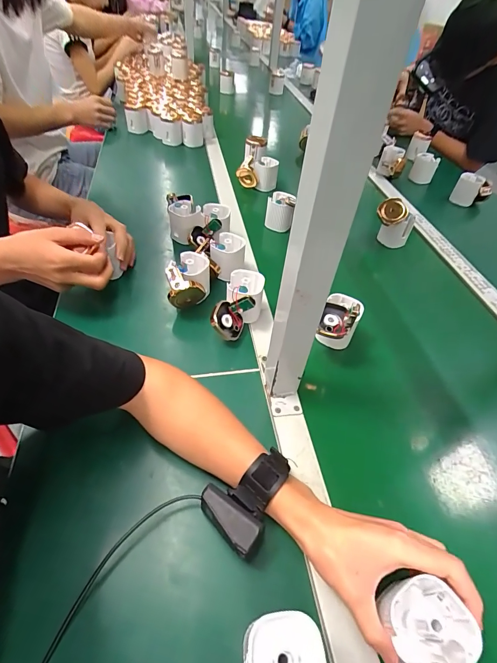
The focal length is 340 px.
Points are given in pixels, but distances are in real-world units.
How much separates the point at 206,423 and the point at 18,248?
0.358 meters

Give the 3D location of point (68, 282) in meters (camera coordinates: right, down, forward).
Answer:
(-0.253, -0.069, 0.480)

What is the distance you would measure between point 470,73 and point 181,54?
106.3 cm

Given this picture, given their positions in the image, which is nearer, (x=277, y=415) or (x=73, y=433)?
(x=73, y=433)

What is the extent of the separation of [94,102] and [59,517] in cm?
119.4

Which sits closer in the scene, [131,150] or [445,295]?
[445,295]

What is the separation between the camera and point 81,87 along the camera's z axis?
6.003ft

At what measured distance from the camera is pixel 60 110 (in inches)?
41.61

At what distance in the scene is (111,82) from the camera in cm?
182.2

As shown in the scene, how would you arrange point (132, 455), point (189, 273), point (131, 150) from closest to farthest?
point (132, 455)
point (189, 273)
point (131, 150)

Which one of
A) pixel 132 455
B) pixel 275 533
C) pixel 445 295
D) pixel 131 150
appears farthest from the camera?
pixel 131 150

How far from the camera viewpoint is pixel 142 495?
0.369 m

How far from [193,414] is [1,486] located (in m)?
0.172

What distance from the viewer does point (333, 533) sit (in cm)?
29.9

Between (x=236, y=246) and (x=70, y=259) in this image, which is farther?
(x=236, y=246)

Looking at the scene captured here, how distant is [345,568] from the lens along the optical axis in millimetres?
284

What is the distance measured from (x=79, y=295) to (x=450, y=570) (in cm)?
59.3

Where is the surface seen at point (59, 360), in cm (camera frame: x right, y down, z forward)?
(-15.5, 2.4, 28.0)

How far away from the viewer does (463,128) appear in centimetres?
125.3

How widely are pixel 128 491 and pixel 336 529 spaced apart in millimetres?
217

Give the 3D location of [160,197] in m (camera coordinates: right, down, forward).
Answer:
(-0.301, -0.460, 1.169)

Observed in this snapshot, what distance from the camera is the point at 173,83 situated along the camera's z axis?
1.316 m

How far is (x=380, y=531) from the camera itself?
0.287 metres
